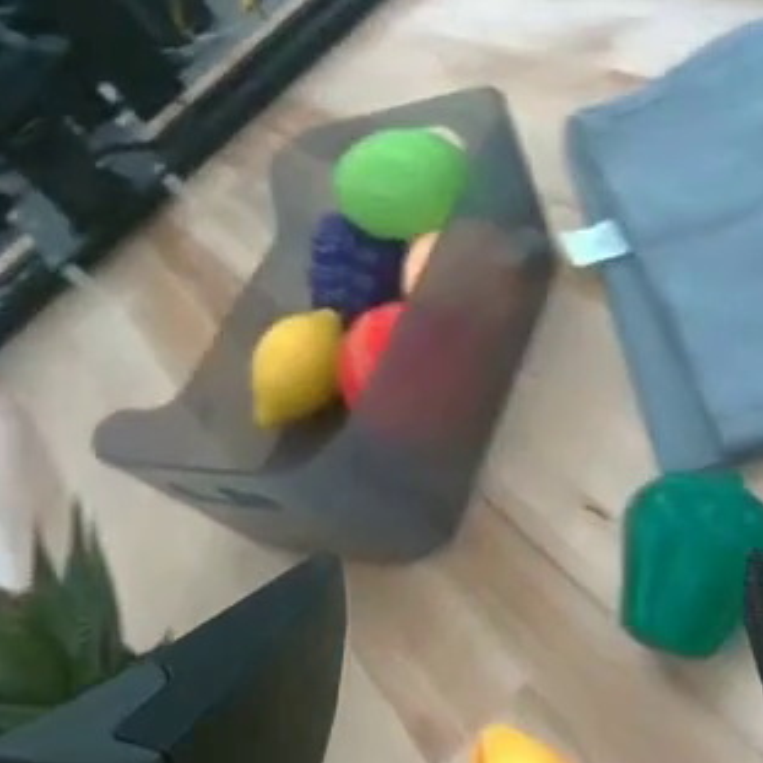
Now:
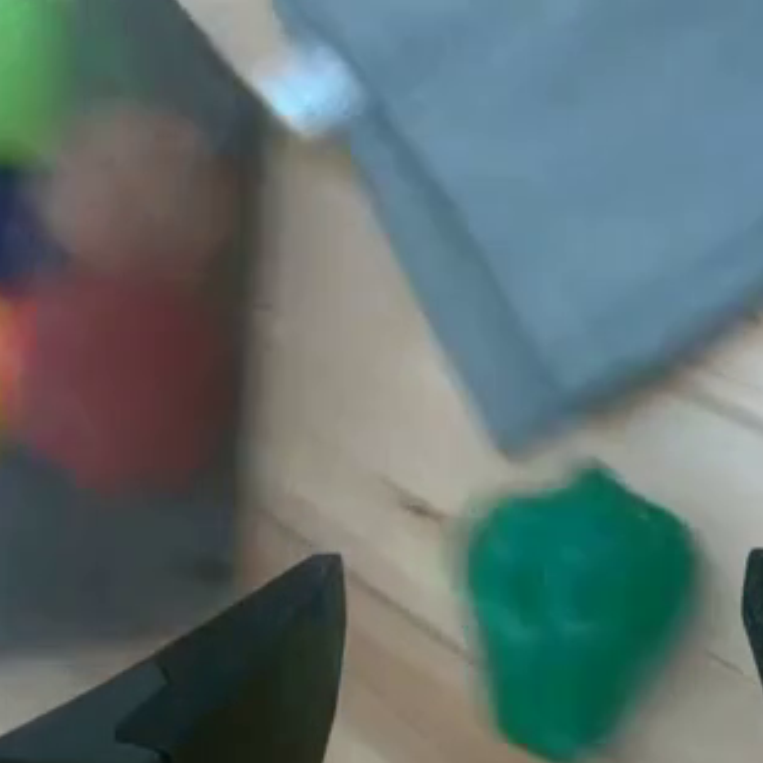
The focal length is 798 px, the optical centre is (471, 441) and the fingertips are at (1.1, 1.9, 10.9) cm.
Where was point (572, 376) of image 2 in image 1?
[730, 437]
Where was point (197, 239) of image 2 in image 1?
[499, 309]
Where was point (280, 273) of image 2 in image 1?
[542, 352]
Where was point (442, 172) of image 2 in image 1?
[672, 300]
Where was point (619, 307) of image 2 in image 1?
out of view
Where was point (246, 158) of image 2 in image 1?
[538, 276]
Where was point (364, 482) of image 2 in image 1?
[560, 486]
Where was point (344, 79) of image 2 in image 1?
[616, 239]
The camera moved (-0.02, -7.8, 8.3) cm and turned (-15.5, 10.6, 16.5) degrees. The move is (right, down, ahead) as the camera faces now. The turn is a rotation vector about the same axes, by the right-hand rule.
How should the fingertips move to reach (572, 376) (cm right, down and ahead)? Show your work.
In image 1: (730, 437)
Lens distortion: small
With the camera's turn undone = (730, 437) rotated by (15.5, -10.6, -16.5) degrees = (541, 168)
Shift in y = 168 - 376 = -208 px
Pixels from centre = 168 - 441 = -273 px
Depth = (focal length * move down - pixels from centre * move ahead) / shift = (798 * (-7.8) - (-273) * 8.3) / (-208) = (-6224.4 - (-2265.9)) / (-208) = -3958.5 / (-208) = 19.0 cm
Right of the camera = (x - centre x) * depth / focal length = (572 - 471) * 19.0 / 798 = 2.4 cm
Down from the camera = (y - centre y) * depth / focal length = (376 - 441) * 19.0 / 798 = -1.5 cm
Offset = (right, down, depth) - fingertips = (2.4, -1.5, 19.0) - (1.1, 1.9, 10.9) = (1.3, -3.4, 8.1) cm
If I closed now, would that point be between the fingertips? no
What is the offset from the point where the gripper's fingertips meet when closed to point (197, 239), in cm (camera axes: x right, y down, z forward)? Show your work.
In image 1: (499, 309)
Lens distortion: small
With the camera's turn undone = (499, 309) rotated by (15.5, -10.6, -16.5) degrees = (271, 89)
Shift in y = 89 - 239 = -150 px
Pixels from centre = 89 - 441 = -352 px
Depth = (focal length * move down - pixels from centre * move ahead) / shift = (798 * (-7.8) - (-352) * 8.3) / (-150) = (-6224.4 - (-2921.6)) / (-150) = -3302.8 / (-150) = 22.0 cm
Right of the camera = (x - centre x) * depth / focal length = (197 - 471) * 22.0 / 798 = -7.6 cm
Down from the camera = (y - centre y) * depth / focal length = (239 - 441) * 22.0 / 798 = -5.6 cm
Offset = (right, down, depth) - fingertips = (-7.6, -5.6, 22.0) - (1.1, 1.9, 10.9) = (-8.7, -7.5, 11.1) cm
If I closed now, would that point be between the fingertips? no
